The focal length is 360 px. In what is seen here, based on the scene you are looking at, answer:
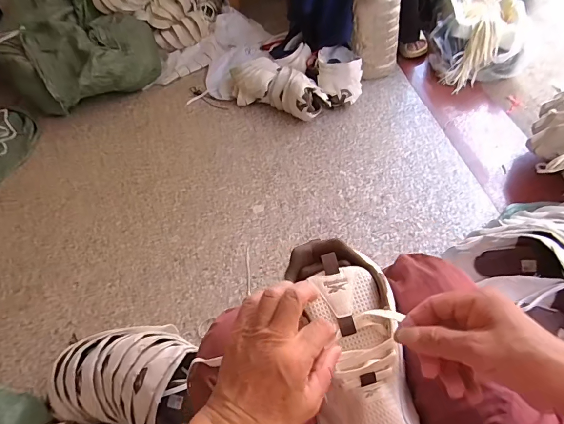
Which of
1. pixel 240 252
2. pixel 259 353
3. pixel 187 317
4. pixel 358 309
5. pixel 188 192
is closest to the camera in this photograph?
pixel 259 353

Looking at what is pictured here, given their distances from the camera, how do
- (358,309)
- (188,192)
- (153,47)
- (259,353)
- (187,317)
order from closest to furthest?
(259,353) < (358,309) < (187,317) < (188,192) < (153,47)

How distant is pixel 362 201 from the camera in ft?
3.367

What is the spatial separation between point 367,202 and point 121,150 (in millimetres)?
885

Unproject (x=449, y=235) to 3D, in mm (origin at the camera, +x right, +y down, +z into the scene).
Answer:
(435, 60, 934)

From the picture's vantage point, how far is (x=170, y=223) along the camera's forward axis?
1062mm

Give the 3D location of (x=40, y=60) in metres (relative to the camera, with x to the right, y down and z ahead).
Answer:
(-0.939, -0.586, 1.398)

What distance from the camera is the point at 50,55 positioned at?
1420 mm

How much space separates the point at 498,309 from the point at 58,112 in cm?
157.3

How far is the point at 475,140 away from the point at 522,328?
41.12 inches

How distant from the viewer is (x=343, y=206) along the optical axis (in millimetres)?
1027

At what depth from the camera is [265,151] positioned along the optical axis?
1.204m

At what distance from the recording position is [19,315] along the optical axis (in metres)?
0.929

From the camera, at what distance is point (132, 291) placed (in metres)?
0.938

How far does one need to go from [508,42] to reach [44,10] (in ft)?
5.737

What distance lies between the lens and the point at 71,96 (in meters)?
1.354

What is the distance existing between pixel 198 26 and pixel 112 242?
108.9 centimetres

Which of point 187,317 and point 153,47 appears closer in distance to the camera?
point 187,317

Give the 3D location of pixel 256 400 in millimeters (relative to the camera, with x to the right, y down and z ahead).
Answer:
(-20, 145, 276)

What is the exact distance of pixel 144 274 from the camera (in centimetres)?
96.6

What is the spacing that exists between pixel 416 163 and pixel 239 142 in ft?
1.910

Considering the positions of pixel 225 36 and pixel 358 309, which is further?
pixel 225 36

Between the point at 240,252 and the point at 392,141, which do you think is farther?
the point at 392,141
